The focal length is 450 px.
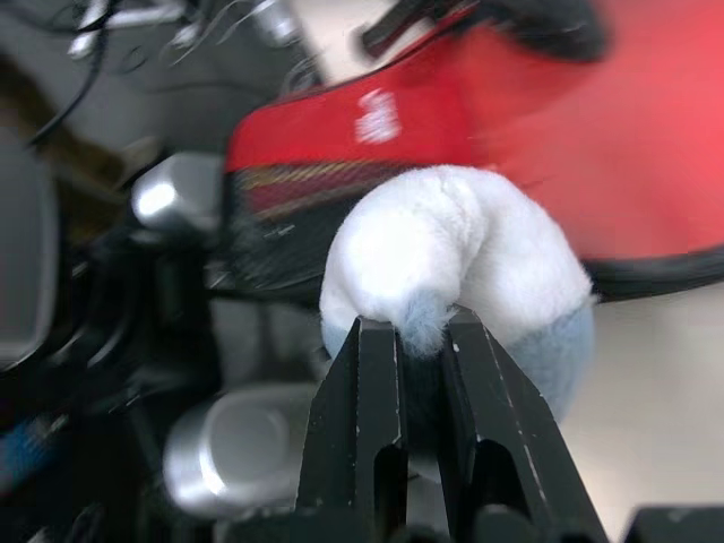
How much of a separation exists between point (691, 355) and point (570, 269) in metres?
0.104

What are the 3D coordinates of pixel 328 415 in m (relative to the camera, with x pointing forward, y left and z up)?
(0.067, 0.004, -0.022)

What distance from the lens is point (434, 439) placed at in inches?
3.24

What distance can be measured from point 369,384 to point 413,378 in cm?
1.5

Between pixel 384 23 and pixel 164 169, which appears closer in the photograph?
pixel 384 23

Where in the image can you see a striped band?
(303, 187)

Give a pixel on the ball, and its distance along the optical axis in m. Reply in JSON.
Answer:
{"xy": [453, 242], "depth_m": 0.094}

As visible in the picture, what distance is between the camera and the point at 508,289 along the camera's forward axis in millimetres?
101

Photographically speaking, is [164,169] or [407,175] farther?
[164,169]

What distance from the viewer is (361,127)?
0.198 meters

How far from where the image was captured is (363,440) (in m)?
0.061

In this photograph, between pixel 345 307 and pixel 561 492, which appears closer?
pixel 561 492

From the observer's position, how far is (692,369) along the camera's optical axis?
0.169 m

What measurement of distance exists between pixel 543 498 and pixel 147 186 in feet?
1.469

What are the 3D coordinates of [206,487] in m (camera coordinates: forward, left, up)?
(0.306, 0.103, -0.149)

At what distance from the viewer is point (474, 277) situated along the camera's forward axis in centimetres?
10.1

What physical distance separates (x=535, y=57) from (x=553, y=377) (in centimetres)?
16.6

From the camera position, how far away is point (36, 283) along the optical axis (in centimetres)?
24.6

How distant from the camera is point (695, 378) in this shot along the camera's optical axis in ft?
0.553
